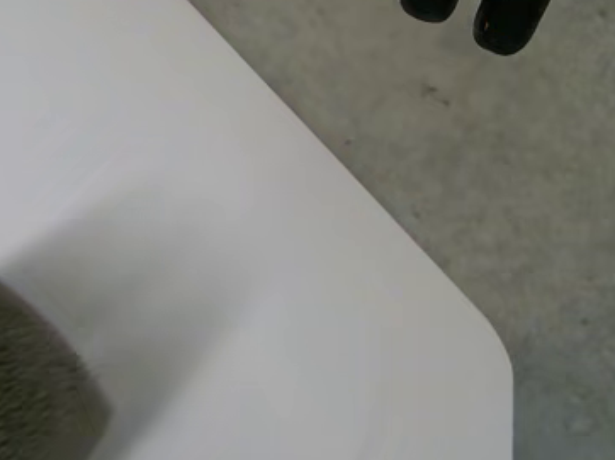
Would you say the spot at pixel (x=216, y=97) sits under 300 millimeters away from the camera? No.
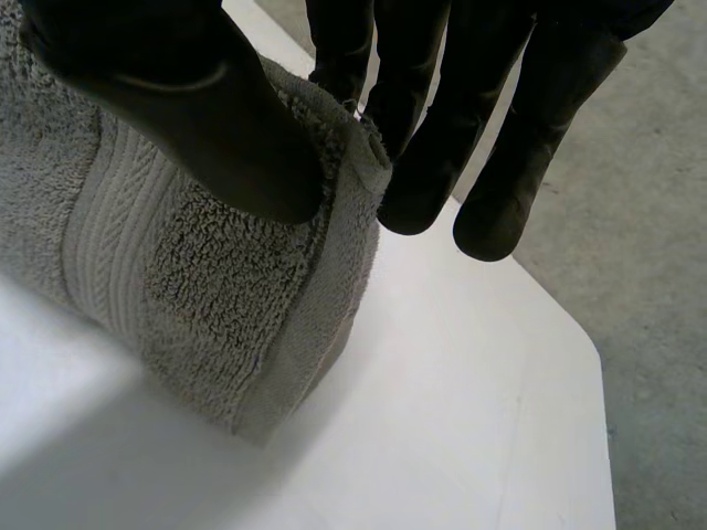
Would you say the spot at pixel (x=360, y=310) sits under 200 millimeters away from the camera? No.
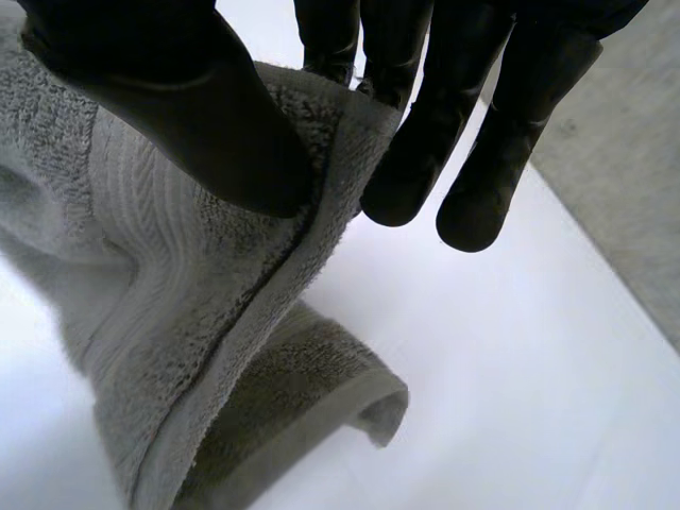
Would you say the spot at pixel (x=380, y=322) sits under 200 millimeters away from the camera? No.
